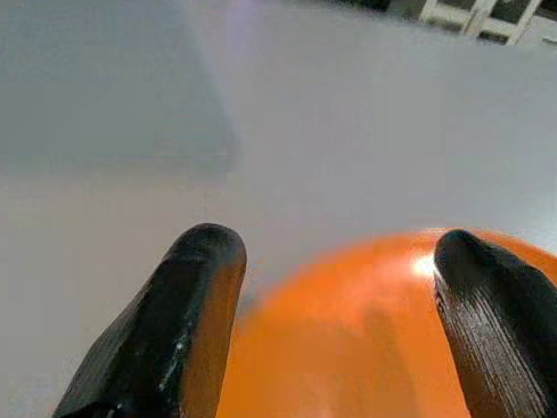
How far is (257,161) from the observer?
262mm

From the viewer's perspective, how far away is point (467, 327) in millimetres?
84

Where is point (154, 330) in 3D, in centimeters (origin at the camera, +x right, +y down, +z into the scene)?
(-1.8, 1.7, 6.7)

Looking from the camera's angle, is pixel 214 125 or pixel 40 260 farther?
pixel 214 125

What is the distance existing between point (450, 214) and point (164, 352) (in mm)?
240

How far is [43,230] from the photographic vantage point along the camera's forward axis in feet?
0.594

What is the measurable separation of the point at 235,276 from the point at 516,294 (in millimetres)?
55

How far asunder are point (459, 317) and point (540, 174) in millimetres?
328

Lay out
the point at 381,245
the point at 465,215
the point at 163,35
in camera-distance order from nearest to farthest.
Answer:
the point at 381,245 → the point at 465,215 → the point at 163,35

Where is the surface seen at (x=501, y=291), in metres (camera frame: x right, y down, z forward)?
(0.036, 0.013, 0.073)

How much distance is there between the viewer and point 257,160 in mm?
263

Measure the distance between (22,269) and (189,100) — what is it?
6.40 inches

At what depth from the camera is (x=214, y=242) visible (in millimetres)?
93

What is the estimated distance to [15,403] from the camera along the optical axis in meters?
0.131

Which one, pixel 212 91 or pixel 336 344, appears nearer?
pixel 336 344

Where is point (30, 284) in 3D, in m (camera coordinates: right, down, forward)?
(-0.084, 0.025, 0.161)

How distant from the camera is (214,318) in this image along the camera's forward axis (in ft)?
0.259

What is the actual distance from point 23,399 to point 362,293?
118 millimetres

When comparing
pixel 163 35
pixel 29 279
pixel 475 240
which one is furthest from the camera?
pixel 163 35

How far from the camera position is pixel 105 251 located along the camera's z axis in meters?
0.180

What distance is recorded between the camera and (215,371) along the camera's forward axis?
0.082m

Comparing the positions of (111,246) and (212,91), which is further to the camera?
(212,91)

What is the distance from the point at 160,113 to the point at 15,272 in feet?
0.454
